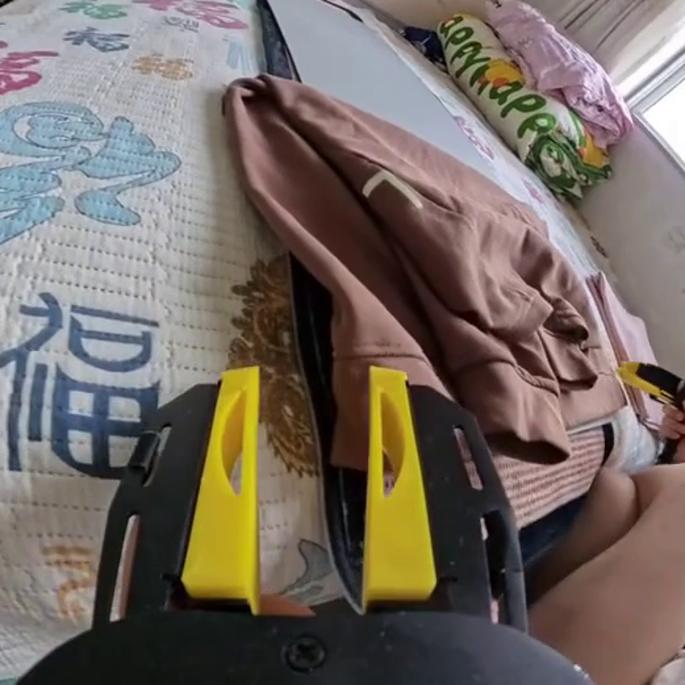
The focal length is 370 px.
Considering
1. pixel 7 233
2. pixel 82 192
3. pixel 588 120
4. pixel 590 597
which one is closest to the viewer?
pixel 7 233

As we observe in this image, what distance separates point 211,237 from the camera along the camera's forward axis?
260 mm

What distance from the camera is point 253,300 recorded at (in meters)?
0.255

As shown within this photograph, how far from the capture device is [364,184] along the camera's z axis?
315 mm

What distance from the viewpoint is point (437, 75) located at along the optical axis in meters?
1.403

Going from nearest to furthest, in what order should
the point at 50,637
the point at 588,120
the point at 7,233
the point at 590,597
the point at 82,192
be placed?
the point at 50,637 → the point at 7,233 → the point at 82,192 → the point at 590,597 → the point at 588,120

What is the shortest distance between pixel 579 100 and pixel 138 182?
1.793 m

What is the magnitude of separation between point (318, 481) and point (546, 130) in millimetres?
1670

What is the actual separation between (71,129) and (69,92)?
0.071 meters

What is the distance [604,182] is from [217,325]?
6.951 feet

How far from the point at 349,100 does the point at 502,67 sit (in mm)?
1455

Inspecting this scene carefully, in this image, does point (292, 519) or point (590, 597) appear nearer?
point (292, 519)

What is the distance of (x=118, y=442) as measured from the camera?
15.6 centimetres

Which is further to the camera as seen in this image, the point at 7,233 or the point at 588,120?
the point at 588,120

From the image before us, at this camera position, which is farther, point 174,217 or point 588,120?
point 588,120

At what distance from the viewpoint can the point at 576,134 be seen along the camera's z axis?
1.299 metres

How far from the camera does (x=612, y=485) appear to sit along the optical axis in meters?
0.458

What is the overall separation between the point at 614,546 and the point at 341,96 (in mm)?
775

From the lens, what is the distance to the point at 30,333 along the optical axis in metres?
0.149

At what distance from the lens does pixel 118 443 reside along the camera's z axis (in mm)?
156

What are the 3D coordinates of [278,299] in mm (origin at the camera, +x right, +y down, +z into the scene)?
(-48, -33, 270)

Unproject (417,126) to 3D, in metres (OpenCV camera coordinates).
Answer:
(0.141, -0.394, 0.608)

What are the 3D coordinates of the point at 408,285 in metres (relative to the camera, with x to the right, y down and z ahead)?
(0.056, -0.049, 0.313)
